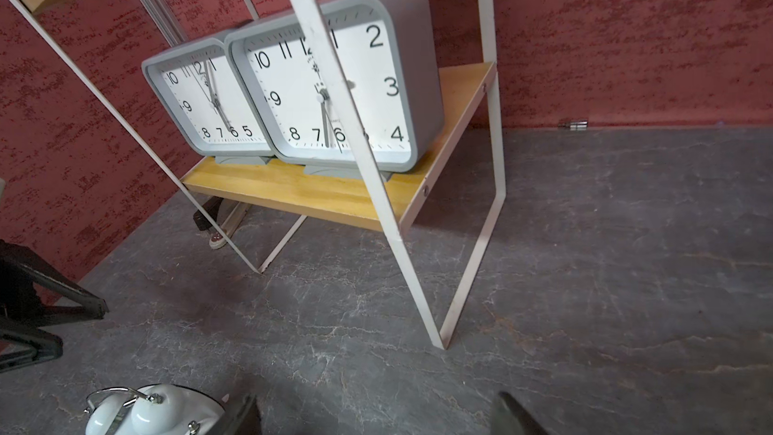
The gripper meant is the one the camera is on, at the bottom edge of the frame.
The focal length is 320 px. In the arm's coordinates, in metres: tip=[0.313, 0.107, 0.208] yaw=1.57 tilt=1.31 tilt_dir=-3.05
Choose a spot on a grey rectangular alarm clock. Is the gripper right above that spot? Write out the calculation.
Grey rectangular alarm clock: pixel (377, 15)
Where the gripper would land: below the picture
Offset right in the picture ≈ 0.023 m
Offset up in the picture ≈ 0.164 m
Picture right, in the arm's axes = (cos(yaw), sin(yaw)) = (cos(1.57), sin(1.57)) = (0.001, 1.000)
Picture up, in the arm's axes = (-sin(yaw), cos(yaw)) = (-1.000, 0.001)
Move = offset right * picture right + offset up * picture up = 0.023 * (0.001, 1.000) + 0.164 * (-1.000, 0.001) = (-0.164, 0.023) m
Goal = tip + move = (0.313, 0.107) + (-0.164, 0.023) = (0.149, 0.130) m
Length of the move = sqrt((-0.164)^2 + 0.023^2) = 0.166 m
Lined up (within 0.02 m)? 0.166 >= 0.02, so no
